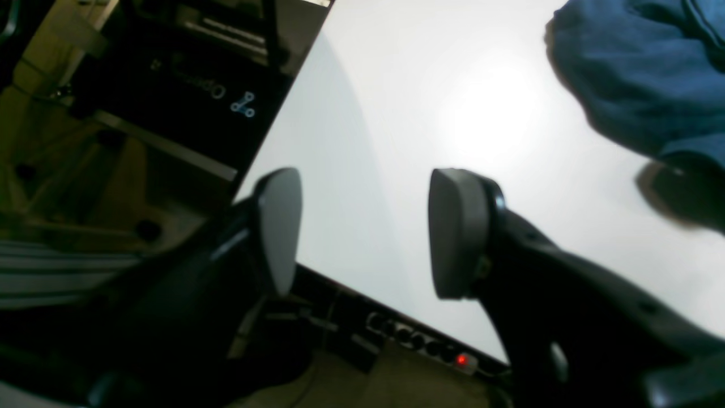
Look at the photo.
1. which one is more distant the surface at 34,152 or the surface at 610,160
The surface at 34,152.
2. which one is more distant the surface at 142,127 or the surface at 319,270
The surface at 142,127.
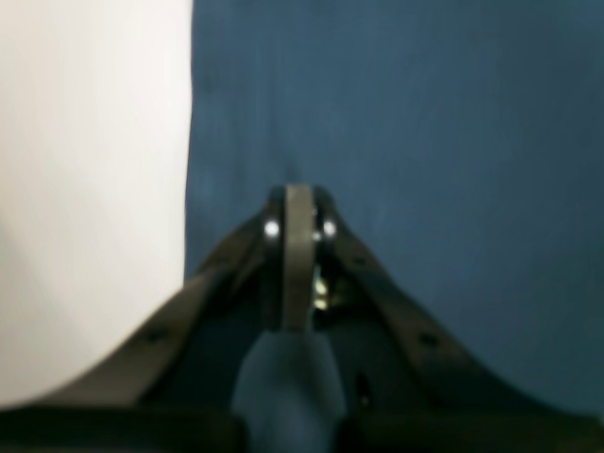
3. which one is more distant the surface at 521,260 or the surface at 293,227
The surface at 521,260.
